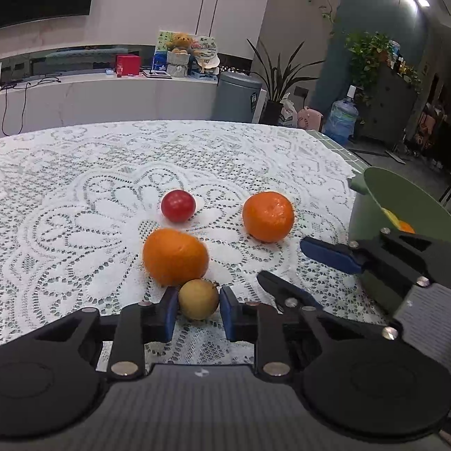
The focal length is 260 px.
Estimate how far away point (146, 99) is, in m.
1.32
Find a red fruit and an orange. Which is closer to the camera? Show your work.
Red fruit: pixel (178, 204), depth ≈ 22.3 cm
Orange: pixel (174, 257), depth ≈ 16.1 cm
Comparison: 16.1 < 22.3
Answer: orange
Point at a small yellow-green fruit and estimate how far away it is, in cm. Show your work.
Position in the image: (199, 299)
Endpoints: (198, 279), (198, 319)
Size in pixels = 319 - 279 = 40 px
Actual size ≈ 2.4 cm
Depth = focal length · actual size / size in pixels = 260 · 2.4 / 40 = 15.6 cm
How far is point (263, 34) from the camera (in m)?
1.47
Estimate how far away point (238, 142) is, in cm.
41.8
